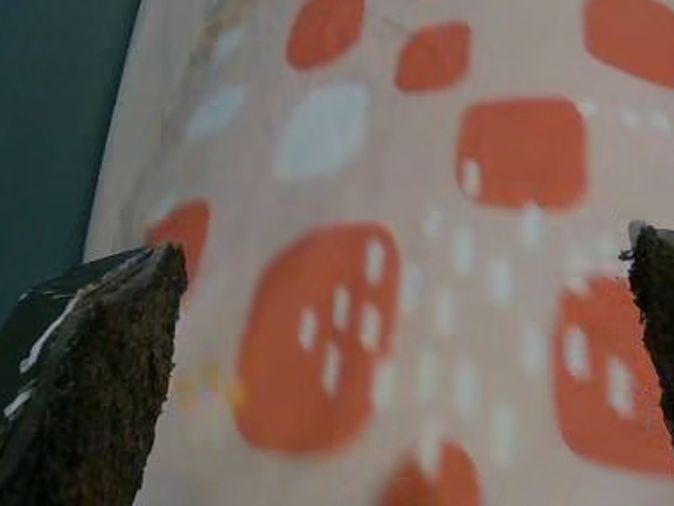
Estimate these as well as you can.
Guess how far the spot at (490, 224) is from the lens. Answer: 28.0 cm
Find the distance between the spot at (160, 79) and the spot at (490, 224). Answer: 49.2 cm
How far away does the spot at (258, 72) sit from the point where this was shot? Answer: 39.4 cm
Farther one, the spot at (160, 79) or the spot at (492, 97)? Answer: The spot at (160, 79)
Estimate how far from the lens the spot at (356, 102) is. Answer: 34.0 cm
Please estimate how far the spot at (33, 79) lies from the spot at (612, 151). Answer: 48.2 cm
